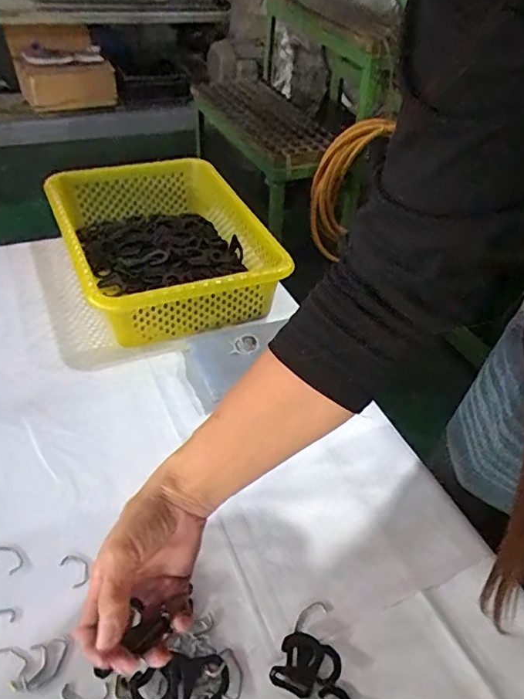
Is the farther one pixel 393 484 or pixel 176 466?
pixel 393 484

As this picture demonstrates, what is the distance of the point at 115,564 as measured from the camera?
0.327 metres

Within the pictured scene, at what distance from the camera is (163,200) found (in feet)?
2.963

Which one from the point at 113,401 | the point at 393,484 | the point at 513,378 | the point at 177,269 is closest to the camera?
the point at 513,378

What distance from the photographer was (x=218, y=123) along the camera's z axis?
1987 millimetres

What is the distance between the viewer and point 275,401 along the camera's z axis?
1.142 feet

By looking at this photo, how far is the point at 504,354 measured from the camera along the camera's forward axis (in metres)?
0.450

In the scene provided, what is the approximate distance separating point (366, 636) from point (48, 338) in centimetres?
51.5

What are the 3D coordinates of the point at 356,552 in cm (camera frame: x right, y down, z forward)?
(8.8, 19.1, 46.0)

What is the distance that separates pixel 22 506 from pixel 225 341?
11.02 inches

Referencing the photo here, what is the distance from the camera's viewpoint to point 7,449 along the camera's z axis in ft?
1.762

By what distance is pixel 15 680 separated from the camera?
37.3 centimetres

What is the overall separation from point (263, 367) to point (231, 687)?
24.9 cm

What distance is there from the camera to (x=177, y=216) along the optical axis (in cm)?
90.2

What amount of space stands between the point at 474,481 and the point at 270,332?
295 millimetres

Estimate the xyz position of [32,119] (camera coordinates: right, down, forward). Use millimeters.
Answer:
(-1008, -999, 2453)

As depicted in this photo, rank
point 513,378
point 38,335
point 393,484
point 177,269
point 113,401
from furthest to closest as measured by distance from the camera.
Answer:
1. point 177,269
2. point 38,335
3. point 113,401
4. point 393,484
5. point 513,378

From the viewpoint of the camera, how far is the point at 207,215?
3.071ft

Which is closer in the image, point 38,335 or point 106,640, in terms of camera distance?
point 106,640

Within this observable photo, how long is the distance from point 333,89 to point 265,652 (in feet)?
7.504

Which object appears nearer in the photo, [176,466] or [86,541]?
[176,466]

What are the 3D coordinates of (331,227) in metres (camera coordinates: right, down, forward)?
(0.209, -0.355, 1.559)

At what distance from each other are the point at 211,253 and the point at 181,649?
0.565 meters
